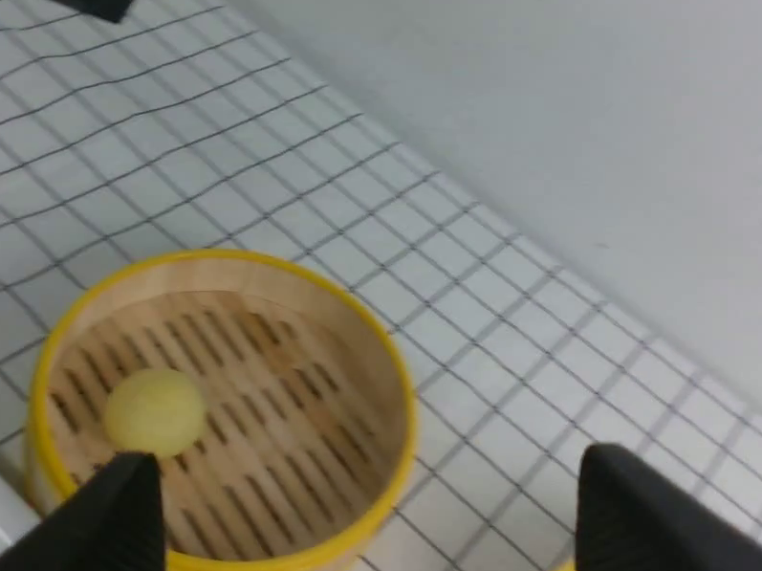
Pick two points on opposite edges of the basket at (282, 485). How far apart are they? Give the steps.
Actual size ≈ 21.7 cm
Edge pixels: (76, 305), (367, 541)
Size in pixels = √((367 − 76)² + (541 − 305)²) = 375 px
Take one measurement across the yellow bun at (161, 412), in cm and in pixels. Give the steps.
Actual size ≈ 5.6 cm
Edge pixels: (107, 402), (204, 421)
Size in pixels = √((204 − 107)² + (421 − 402)²) = 99 px
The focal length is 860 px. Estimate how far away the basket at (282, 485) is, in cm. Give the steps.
Distance = focal length × actual size / size in pixels = 860 × 21.7 / 375 = 49.8 cm
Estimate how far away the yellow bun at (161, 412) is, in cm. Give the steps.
Distance = focal length × actual size / size in pixels = 860 × 5.6 / 99 = 48.6 cm
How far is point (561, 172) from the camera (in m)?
0.731
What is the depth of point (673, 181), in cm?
67.0
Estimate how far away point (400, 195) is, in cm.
77.3
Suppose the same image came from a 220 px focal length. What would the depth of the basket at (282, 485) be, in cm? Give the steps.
Distance = focal length × actual size / size in pixels = 220 × 21.7 / 375 = 12.7 cm
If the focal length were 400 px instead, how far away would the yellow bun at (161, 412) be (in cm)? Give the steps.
Distance = focal length × actual size / size in pixels = 400 × 5.6 / 99 = 22.6 cm
